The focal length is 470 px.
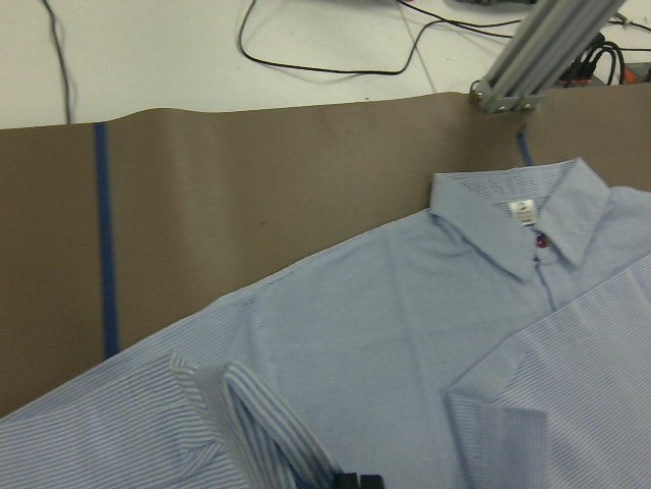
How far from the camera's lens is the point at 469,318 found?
0.419 meters

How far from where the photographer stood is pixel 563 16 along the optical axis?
0.406m

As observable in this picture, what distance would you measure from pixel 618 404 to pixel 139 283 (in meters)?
0.424

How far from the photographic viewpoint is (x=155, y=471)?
31.3 cm

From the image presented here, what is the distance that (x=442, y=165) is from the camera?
1.563 ft

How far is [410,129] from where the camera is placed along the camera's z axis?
0.482m

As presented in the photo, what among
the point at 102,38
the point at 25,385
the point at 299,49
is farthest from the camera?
the point at 299,49

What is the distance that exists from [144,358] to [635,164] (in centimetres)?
55.2

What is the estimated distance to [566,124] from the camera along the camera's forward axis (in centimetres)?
53.7

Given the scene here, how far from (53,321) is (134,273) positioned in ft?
0.214

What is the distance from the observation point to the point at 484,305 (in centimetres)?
42.7

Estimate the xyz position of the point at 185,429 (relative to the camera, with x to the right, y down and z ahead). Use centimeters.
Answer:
(-9.5, 12.4, 32.1)

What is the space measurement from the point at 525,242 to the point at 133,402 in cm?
37.2

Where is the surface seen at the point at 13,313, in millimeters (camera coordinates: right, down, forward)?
(-227, 48, 342)

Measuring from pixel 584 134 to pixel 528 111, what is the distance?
7.2 cm

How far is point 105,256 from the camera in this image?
37.1cm

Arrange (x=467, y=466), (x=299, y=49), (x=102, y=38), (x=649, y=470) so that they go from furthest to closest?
(x=299, y=49)
(x=102, y=38)
(x=649, y=470)
(x=467, y=466)

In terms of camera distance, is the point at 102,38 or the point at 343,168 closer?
the point at 343,168

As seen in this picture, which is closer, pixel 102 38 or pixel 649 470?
pixel 649 470

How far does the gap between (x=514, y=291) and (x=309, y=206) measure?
0.674ft

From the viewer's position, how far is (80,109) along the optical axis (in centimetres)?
52.8

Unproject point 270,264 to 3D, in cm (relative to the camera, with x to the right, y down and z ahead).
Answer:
(-4.7, 1.4, 39.9)

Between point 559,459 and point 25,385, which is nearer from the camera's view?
point 25,385
